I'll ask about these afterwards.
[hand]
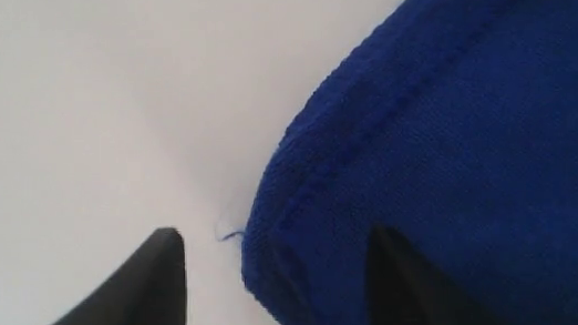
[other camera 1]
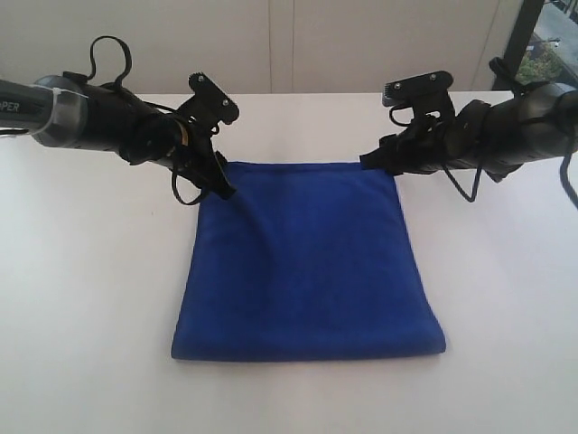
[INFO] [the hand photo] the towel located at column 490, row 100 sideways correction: right: 6 centimetres
